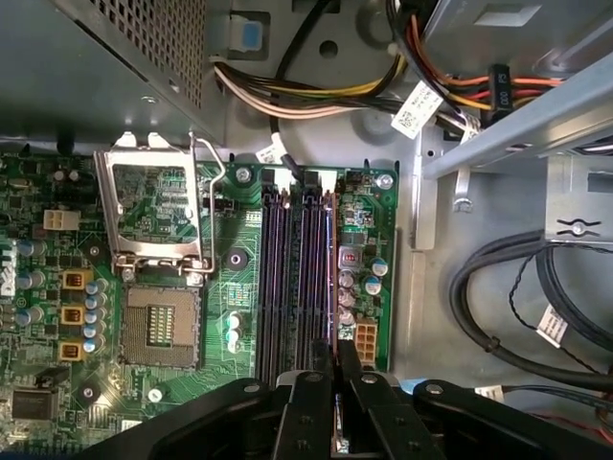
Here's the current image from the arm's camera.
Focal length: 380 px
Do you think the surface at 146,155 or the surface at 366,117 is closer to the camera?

Of the surface at 146,155 and the surface at 366,117, the shallower in depth is the surface at 146,155.

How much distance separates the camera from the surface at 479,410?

The distance between the lens and the surface at 479,410 is 3.7 inches.

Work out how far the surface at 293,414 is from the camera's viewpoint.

The surface at 293,414 sits 3.6 inches from the camera.

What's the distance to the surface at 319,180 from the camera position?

From where the picture was taken, the surface at 319,180 is about 7.0 inches away.

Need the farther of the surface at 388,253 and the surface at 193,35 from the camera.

From the camera's viewpoint, the farther of the surface at 388,253 and the surface at 193,35 is the surface at 388,253.

